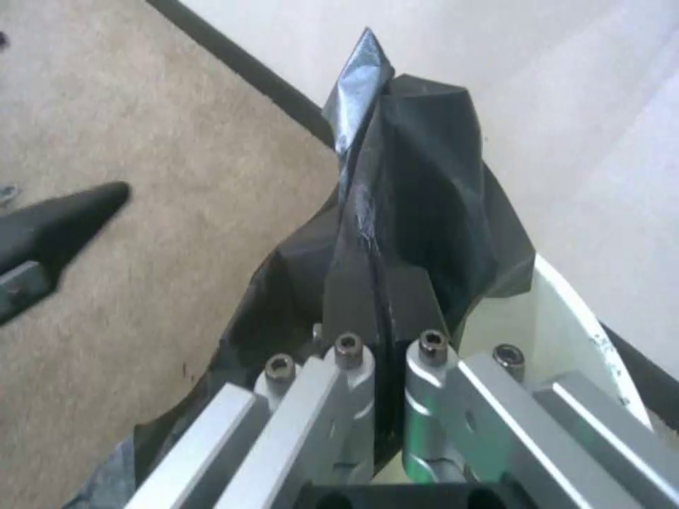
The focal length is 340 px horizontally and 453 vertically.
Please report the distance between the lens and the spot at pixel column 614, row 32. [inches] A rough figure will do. roughly 13 inches
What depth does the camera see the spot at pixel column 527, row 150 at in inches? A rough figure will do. roughly 18 inches
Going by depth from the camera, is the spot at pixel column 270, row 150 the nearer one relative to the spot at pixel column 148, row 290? nope
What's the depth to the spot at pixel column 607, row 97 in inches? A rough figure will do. roughly 14 inches
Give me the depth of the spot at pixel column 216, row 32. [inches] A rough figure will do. roughly 30 inches
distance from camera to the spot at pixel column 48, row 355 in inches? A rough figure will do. roughly 18 inches
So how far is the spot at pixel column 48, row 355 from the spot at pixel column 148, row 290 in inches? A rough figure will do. roughly 5 inches
